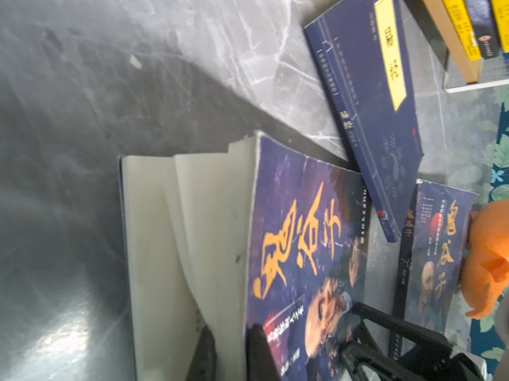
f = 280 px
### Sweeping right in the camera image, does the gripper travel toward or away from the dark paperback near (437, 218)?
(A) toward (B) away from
A

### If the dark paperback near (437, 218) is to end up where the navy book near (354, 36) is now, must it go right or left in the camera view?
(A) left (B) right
A

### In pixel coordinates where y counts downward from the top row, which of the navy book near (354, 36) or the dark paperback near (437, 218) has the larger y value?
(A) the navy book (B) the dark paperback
B

